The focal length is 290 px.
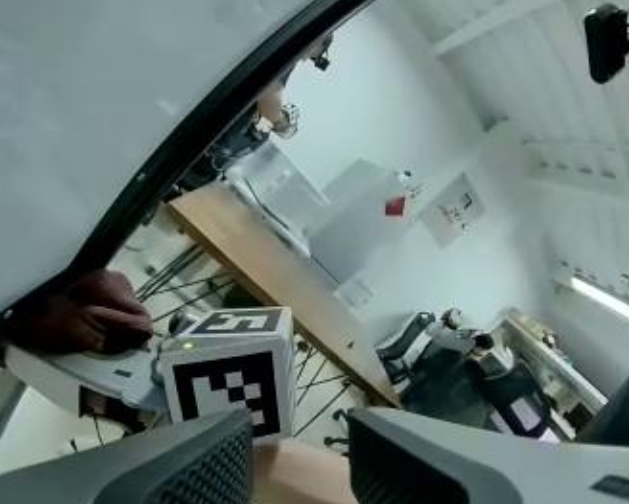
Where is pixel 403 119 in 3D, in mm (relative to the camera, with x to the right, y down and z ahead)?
(777, -1151, 2345)

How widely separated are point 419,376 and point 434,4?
2.918 m

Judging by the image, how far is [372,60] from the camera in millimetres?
2164

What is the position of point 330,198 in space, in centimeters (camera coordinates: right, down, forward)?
(12.6, -41.8, 221.6)

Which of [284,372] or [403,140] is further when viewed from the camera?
[403,140]

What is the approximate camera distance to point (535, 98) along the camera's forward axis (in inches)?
75.03

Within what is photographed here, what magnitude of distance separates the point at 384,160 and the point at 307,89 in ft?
2.856

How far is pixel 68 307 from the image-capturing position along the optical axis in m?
0.160

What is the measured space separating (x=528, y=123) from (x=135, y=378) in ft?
10.430

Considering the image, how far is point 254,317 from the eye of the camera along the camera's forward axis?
0.196m

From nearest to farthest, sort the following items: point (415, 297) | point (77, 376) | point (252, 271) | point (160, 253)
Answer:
point (77, 376) → point (252, 271) → point (160, 253) → point (415, 297)

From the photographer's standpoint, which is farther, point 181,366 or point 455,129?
point 455,129

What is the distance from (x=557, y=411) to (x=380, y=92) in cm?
362.6

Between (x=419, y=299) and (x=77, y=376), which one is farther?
(x=419, y=299)

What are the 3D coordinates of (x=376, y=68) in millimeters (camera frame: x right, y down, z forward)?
(532, -1552, 2189)

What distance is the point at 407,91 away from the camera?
7.501 ft

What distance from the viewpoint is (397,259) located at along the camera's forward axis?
258.9cm

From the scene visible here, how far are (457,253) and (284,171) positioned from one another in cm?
212.6

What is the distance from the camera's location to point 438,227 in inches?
101.08

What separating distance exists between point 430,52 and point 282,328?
296.0cm

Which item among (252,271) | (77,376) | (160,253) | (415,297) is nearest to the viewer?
(77,376)

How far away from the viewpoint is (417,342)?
107.94 inches

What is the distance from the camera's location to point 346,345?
88.6 cm
